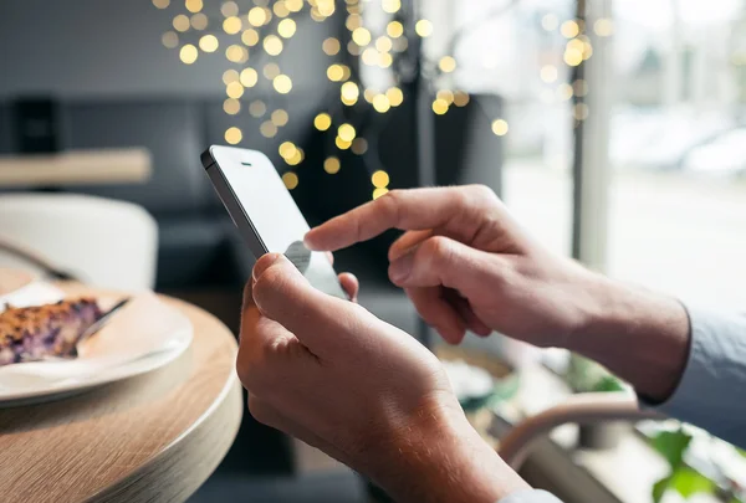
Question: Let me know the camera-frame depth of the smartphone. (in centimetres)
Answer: Depth: 52.3 cm.

